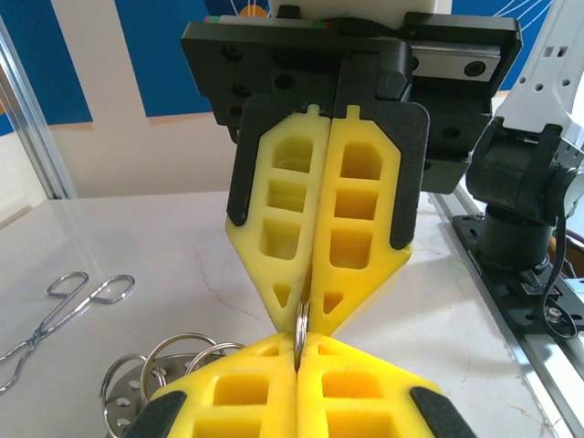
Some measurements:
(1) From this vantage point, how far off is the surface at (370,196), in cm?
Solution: About 9.6 centimeters
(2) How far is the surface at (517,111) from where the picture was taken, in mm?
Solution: About 313 millimeters
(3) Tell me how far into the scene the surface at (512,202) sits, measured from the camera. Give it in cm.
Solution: About 31.9 centimeters
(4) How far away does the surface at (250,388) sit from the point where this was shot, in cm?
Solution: About 7.3 centimeters
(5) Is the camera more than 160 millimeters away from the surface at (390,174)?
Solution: No
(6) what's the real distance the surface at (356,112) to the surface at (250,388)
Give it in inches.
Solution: About 2.9 inches
